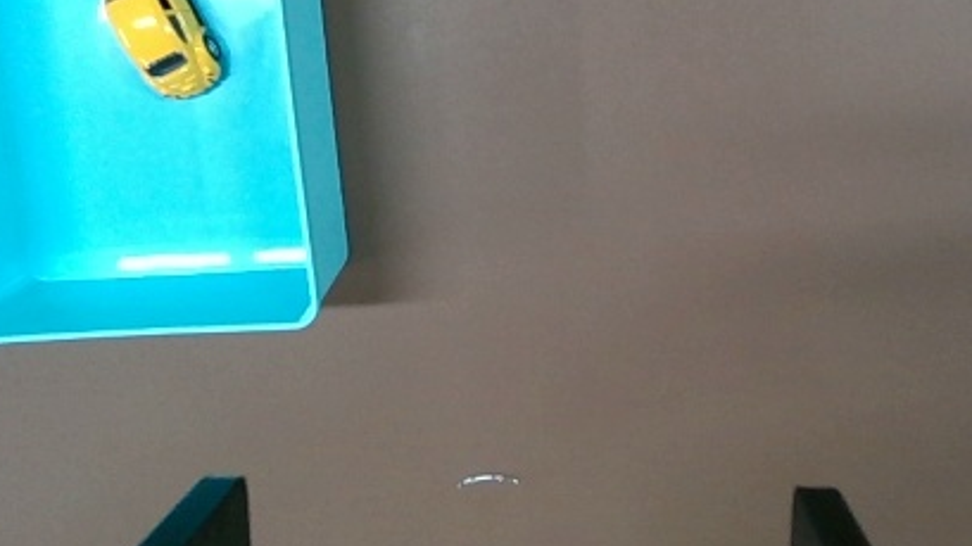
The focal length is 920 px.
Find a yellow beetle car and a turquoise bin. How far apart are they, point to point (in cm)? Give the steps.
Yellow beetle car: pixel (169, 43), depth ~ 56.3 cm
Turquoise bin: pixel (67, 202), depth ~ 61.8 cm
Difference in the image plane ~ 13.6 cm
Depth difference = 61.8 - 56.3 = 5.5 cm
Distance = sqrt(difference in the image plane**2 + depth difference**2) = sqrt(13.6**2 + 5.5**2) = 14.7 cm
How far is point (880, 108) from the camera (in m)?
0.591
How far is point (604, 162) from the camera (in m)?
0.602
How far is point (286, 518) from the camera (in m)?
0.655
